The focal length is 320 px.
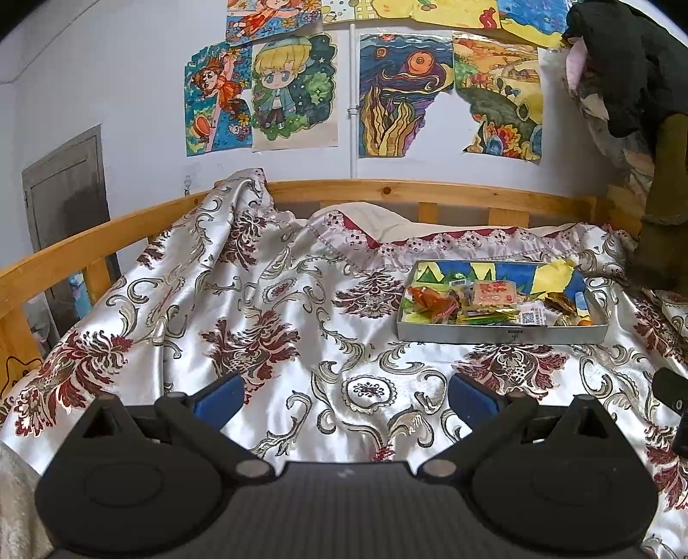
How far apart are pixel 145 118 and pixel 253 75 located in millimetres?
454

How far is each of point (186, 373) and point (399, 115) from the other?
0.792 metres

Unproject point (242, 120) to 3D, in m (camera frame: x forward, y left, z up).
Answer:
(0.811, 0.313, 0.532)

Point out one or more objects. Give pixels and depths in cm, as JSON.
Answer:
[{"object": "patterned bedspread", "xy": [275, 327], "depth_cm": 44.1}]

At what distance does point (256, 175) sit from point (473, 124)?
1.969 ft

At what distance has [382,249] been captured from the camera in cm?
76.1

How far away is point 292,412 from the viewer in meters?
0.318

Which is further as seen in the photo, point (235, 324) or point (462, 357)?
point (235, 324)

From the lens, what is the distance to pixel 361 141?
0.799 m

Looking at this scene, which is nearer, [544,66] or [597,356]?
[597,356]

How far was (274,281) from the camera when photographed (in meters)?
0.594

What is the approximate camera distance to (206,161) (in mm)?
880

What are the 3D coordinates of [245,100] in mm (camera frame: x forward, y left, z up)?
(784, 302, 590)

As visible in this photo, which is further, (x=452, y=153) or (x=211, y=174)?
(x=211, y=174)

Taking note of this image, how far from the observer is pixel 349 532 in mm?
42

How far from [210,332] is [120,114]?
1101 millimetres

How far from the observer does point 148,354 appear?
0.286 m

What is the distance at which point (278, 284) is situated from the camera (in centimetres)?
58.6
